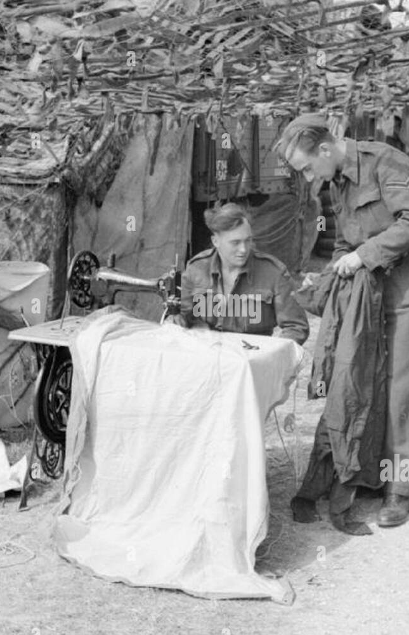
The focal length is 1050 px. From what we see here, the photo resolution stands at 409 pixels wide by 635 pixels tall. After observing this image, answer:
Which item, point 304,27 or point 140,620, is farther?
point 304,27

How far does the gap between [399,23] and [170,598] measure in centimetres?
443

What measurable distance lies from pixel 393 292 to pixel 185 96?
175 inches

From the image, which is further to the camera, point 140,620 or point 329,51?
point 329,51

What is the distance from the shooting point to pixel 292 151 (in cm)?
485

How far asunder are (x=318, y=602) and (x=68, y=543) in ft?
3.87

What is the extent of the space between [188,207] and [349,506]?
539 centimetres

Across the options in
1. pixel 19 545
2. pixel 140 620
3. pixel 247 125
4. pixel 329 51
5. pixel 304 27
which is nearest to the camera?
pixel 140 620

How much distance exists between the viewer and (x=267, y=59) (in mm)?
8247

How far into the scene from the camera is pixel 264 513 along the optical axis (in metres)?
4.42

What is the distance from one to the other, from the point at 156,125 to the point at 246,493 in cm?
596

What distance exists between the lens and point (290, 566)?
4.67 metres

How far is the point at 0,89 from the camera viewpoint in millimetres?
8753

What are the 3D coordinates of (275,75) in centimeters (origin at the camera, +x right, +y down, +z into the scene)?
(62, -210, 911)

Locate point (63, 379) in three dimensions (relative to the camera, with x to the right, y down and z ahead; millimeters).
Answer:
(-748, 326, 5555)

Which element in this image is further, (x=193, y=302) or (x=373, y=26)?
(x=373, y=26)

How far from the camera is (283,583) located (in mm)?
4412

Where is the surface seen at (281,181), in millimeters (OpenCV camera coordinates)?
(893, -1572, 12092)

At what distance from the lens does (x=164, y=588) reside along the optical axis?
4.40 meters

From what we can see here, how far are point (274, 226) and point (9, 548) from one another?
26.8 feet

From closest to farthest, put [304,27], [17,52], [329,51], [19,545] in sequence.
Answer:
[19,545] < [17,52] < [304,27] < [329,51]

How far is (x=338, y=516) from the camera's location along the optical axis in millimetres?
5084

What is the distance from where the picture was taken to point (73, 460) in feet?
15.5
